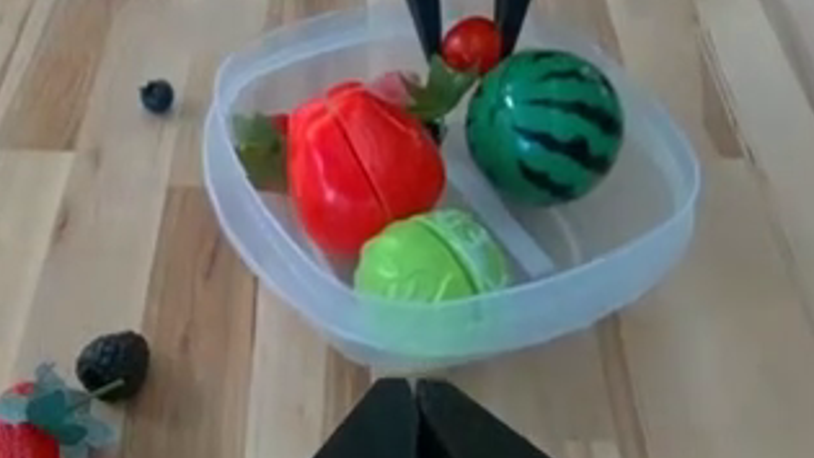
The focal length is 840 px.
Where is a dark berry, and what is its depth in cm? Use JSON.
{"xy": [112, 360], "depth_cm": 29.4}
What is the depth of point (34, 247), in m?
0.34
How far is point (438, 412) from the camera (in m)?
0.09
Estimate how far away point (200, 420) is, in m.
0.30
